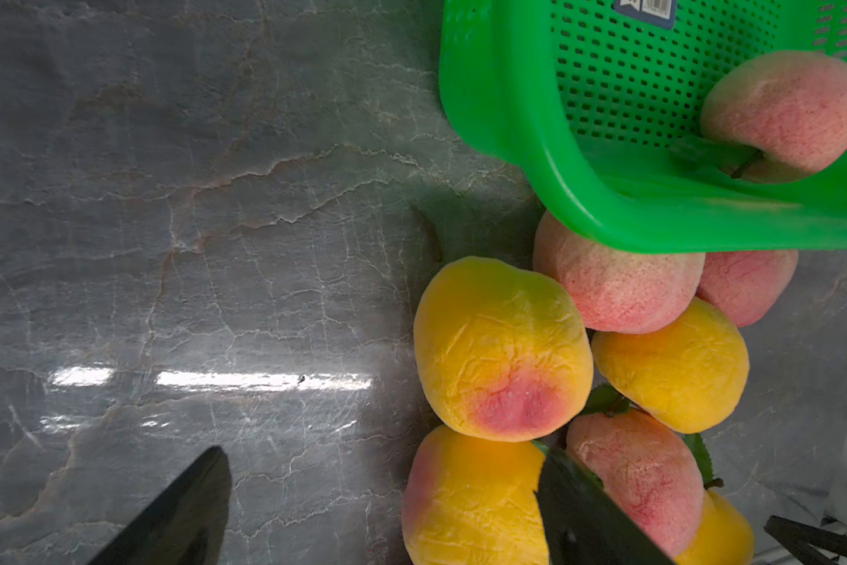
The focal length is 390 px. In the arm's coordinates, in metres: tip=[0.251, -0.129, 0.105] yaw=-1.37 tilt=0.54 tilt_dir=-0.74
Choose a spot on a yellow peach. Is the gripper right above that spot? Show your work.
Yellow peach: at (473, 508)
Where the gripper would land: (286, 333)
Error right in the picture ≈ 0.064 m
Error up in the picture ≈ -0.066 m
Picture right, in the arm's axes = (cos(yaw), sin(yaw)) = (cos(-1.37), sin(-1.37)) = (0.199, -0.980)
Picture up, in the arm's axes = (-sin(yaw), cos(yaw)) = (0.980, 0.199)
Move = error right · picture right + error up · picture up = 0.064 · (0.199, -0.980) + (-0.066) · (0.980, 0.199) = (-0.052, -0.076) m
Goal = tip + move = (0.251, -0.129) + (-0.052, -0.076) = (0.199, -0.205) m
Distance to move = √((-0.052)² + (-0.076)²) = 0.092 m
Lined up (within 0.02 m)? 0.092 ≥ 0.02, so no
